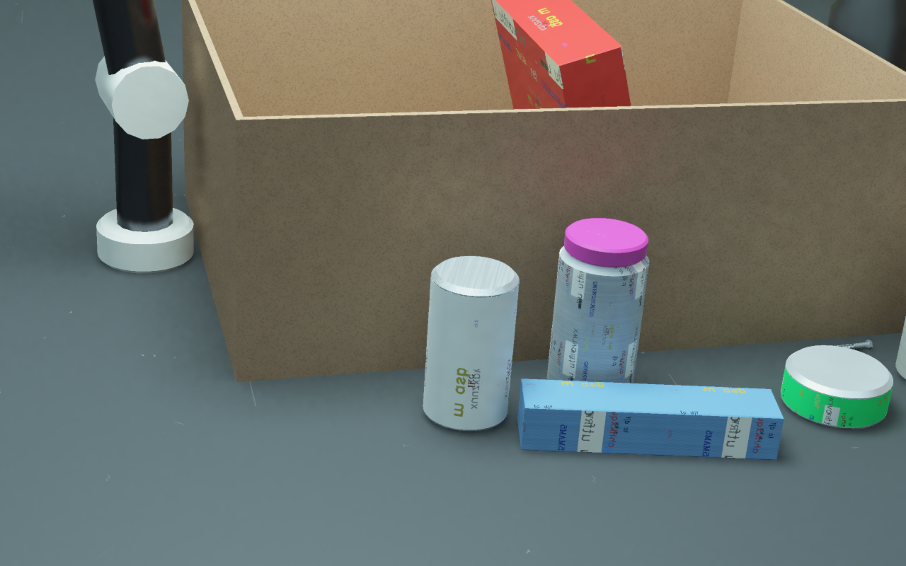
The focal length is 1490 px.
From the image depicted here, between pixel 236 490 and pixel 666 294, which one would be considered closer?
pixel 236 490

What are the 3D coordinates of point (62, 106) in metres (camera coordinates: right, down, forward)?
(-0.460, -0.208, 1.752)

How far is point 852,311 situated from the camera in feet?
4.314

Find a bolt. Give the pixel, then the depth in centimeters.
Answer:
(865, 344), 130.2 centimeters

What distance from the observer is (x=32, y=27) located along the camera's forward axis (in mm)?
2034

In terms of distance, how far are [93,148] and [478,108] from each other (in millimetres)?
428

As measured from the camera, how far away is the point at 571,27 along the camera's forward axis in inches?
52.03

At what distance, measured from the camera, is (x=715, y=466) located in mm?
1114

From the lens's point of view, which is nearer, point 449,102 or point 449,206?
point 449,206

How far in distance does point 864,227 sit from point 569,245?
305 millimetres

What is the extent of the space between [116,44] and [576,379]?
0.490 metres

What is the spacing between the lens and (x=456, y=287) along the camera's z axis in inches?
42.76

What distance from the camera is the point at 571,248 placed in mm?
1128

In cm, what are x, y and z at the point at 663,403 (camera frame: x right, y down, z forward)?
(15.8, 9.1, 112.0)

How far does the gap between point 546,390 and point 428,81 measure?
515mm

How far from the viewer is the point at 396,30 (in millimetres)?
1509

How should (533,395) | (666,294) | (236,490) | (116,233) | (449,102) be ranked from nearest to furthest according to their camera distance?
(236,490), (533,395), (666,294), (116,233), (449,102)

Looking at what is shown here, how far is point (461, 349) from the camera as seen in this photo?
1102mm

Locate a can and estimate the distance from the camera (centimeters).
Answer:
(470, 343), 109.8 centimeters
